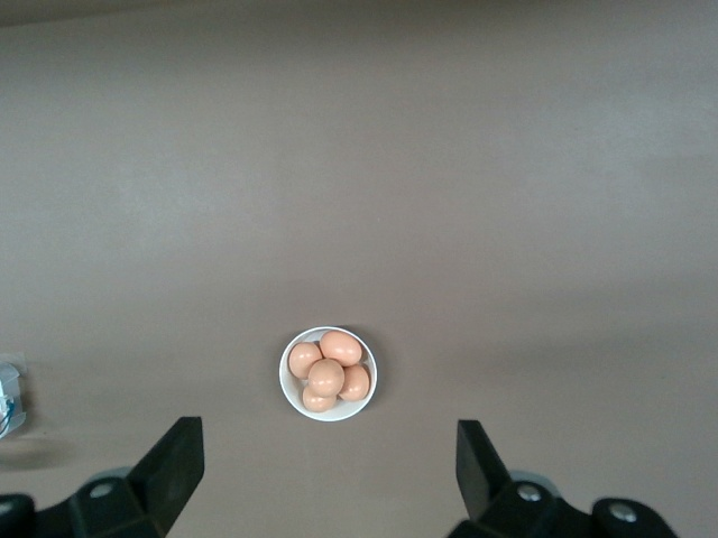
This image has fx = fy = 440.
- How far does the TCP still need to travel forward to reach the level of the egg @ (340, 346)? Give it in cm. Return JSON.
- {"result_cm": 35.8}
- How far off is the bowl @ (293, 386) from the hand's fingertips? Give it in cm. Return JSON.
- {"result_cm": 40.2}
